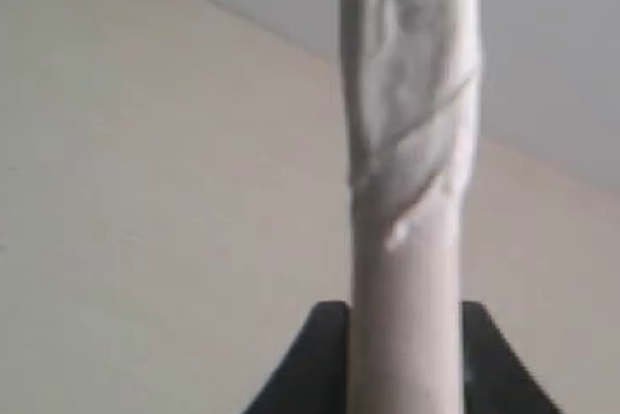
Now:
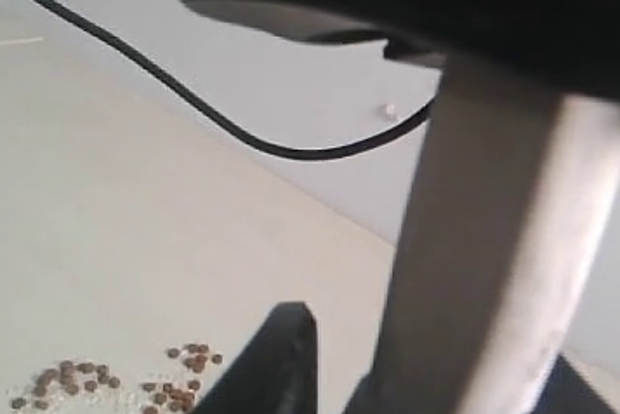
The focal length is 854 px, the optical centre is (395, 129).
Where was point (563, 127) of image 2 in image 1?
out of view
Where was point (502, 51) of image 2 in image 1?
moved
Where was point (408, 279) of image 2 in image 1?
moved
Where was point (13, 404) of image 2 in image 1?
out of view
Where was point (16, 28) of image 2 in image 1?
out of view
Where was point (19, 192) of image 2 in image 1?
out of view
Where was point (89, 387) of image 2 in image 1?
out of view
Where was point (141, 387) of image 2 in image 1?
out of view
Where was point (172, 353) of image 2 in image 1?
out of view
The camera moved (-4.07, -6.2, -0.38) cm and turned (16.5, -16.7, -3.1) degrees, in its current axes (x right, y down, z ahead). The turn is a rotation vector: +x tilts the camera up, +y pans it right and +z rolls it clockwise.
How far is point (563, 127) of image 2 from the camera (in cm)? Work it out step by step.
Match in image 1: out of view, so can't triangulate
Depth ≈ 7.0 cm
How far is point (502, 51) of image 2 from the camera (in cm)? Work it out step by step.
Match in image 1: it moved, so can't triangulate
Depth ≈ 7.2 cm
